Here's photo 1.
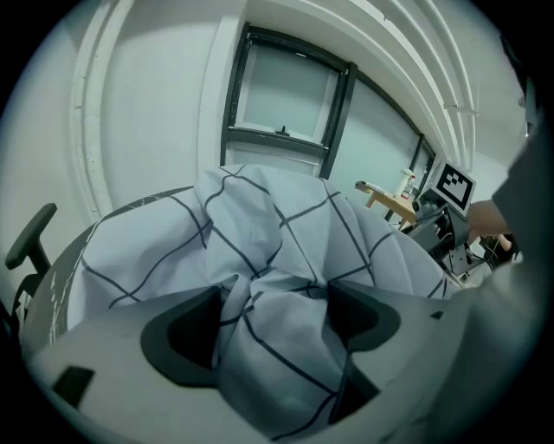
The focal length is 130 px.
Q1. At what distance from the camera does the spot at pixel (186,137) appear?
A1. Along the camera's viewing axis, the spot at pixel (186,137) is 529 mm out.

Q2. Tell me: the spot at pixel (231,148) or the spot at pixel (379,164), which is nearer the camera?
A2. In this photo, of the spot at pixel (231,148) and the spot at pixel (379,164), the one closer to the camera is the spot at pixel (231,148).

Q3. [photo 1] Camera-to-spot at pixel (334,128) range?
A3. The depth at the spot at pixel (334,128) is 927 mm.

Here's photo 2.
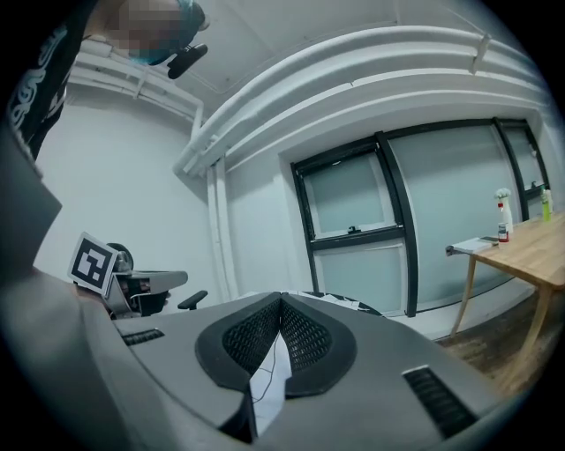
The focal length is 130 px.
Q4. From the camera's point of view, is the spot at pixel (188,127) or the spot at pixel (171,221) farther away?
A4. Of the spot at pixel (171,221) and the spot at pixel (188,127), the one farther from the camera is the spot at pixel (188,127).

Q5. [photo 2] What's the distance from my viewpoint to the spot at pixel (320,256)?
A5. The spot at pixel (320,256) is at a depth of 1280 mm.

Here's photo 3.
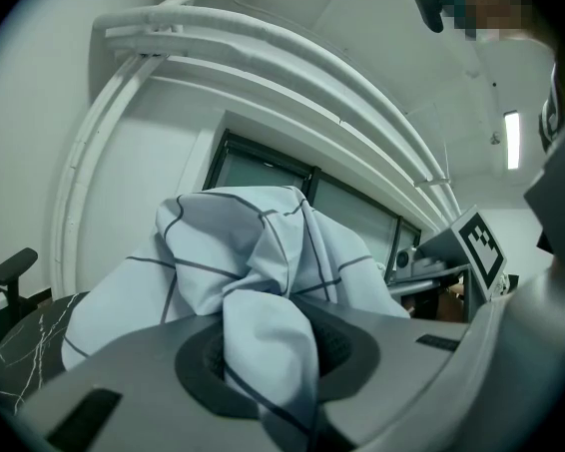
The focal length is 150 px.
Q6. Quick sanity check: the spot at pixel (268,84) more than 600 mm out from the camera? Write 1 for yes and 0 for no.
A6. 1

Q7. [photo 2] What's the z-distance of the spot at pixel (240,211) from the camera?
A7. The z-distance from the camera to the spot at pixel (240,211) is 1380 mm.

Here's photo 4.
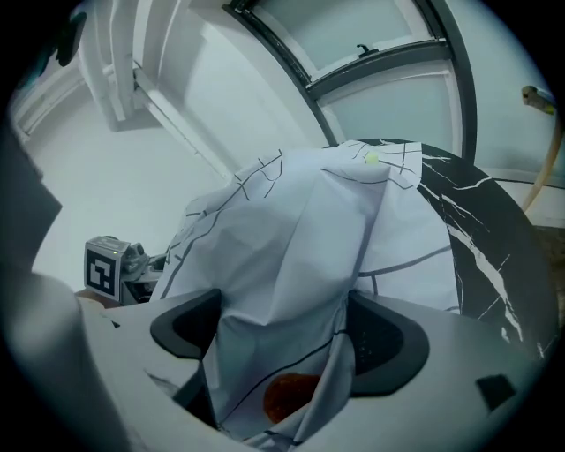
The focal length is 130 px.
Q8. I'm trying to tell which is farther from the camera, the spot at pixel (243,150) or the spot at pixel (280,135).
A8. Ranking the spot at pixel (243,150) and the spot at pixel (280,135) by depth, the farther comes out as the spot at pixel (243,150).

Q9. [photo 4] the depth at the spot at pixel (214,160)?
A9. Along the camera's viewing axis, the spot at pixel (214,160) is 897 mm out.

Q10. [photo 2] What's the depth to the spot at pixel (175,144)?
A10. Looking through the camera, the spot at pixel (175,144) is about 1253 mm away.

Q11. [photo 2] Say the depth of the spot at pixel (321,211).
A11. Seen from the camera, the spot at pixel (321,211) lies at a depth of 1287 mm.

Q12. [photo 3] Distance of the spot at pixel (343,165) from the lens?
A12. The range from the camera to the spot at pixel (343,165) is 1205 mm.

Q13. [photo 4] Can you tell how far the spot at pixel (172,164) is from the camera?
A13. The range from the camera to the spot at pixel (172,164) is 991 mm.

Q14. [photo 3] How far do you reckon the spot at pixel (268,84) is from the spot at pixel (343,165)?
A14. The segment joining the spot at pixel (268,84) and the spot at pixel (343,165) has a length of 861 mm.

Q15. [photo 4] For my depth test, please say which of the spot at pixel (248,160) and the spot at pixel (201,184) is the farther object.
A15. Between the spot at pixel (248,160) and the spot at pixel (201,184), the more distant from the lens is the spot at pixel (201,184).

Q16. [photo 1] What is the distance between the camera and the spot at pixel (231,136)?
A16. Seen from the camera, the spot at pixel (231,136) lies at a depth of 815 mm.

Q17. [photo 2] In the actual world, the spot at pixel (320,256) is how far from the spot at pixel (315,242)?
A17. Between the spot at pixel (320,256) and the spot at pixel (315,242), the distance is 154 mm.

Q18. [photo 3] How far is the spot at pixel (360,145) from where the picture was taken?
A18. From the lens, the spot at pixel (360,145) is about 1169 mm away.

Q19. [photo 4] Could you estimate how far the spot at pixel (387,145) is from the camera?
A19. The camera sees the spot at pixel (387,145) at a depth of 176 mm.

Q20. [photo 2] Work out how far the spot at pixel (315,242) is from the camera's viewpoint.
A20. Measured from the camera, the spot at pixel (315,242) is 1255 mm away.

